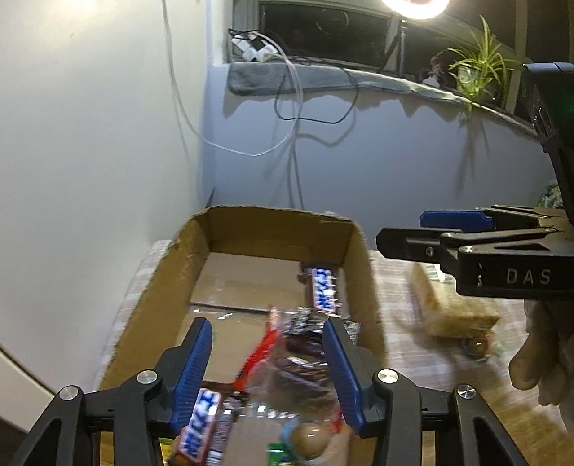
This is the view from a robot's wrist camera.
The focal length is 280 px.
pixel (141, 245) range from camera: 12.4 inches
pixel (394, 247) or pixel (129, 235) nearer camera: pixel (394, 247)
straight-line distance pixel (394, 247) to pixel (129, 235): 10.9 inches
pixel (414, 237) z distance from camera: 5.6 inches
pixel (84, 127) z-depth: 7.1 inches
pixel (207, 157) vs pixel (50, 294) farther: pixel (207, 157)
